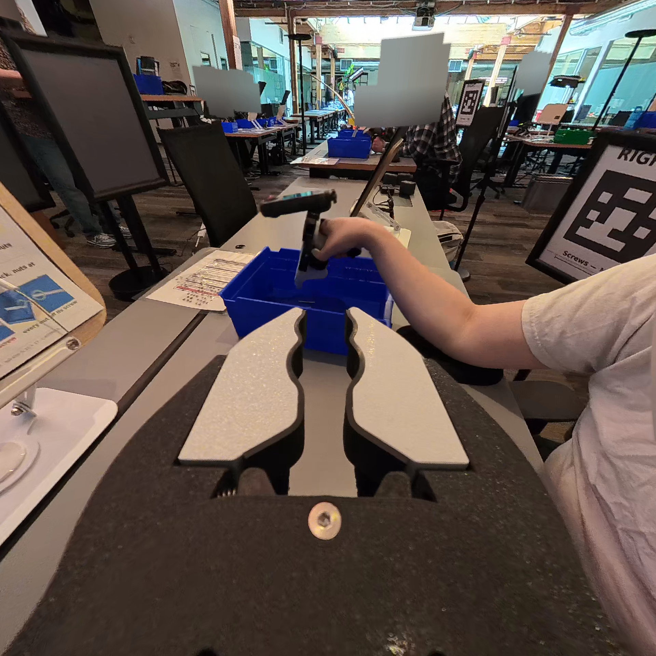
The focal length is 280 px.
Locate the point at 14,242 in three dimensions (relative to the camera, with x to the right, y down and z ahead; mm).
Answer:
(-325, -88, 285)

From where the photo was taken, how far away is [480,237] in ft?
9.291

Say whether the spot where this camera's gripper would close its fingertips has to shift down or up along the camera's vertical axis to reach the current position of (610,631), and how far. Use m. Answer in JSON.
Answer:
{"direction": "down", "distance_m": 0.054}

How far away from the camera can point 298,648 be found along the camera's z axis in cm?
3.7

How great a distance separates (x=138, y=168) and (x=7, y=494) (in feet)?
2.679

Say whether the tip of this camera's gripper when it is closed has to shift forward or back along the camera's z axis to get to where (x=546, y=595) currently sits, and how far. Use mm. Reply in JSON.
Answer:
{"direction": "back", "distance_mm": 102}

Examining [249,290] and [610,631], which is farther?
[249,290]

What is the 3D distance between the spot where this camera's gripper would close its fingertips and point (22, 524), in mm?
417

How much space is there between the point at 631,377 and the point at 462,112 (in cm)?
283.3

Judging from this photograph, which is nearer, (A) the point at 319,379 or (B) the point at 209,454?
(B) the point at 209,454

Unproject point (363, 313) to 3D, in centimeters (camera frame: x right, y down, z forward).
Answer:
(1.5, -0.6, 12.1)

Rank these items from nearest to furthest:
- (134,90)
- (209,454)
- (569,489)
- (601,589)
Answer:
(209,454) < (601,589) < (569,489) < (134,90)

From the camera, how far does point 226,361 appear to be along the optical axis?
0.091 m

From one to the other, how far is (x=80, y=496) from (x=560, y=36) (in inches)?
328.85

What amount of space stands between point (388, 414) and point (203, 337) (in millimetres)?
519

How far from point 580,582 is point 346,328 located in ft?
0.303

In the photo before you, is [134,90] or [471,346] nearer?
[471,346]

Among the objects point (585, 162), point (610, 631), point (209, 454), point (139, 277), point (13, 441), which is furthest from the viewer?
point (139, 277)

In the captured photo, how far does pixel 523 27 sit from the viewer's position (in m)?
4.960

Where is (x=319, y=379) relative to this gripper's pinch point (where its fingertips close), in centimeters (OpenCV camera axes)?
(-1.2, 9.3, 31.2)

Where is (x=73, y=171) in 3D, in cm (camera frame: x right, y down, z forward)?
(-61.2, -37.6, 66.3)

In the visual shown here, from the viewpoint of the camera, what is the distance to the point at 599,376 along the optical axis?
13.07 inches

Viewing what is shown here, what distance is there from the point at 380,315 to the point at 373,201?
1.037 m

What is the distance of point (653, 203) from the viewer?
529mm

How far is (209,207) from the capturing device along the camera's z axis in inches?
45.20

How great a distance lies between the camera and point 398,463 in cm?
6.4

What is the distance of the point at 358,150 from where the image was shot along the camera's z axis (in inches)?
72.95
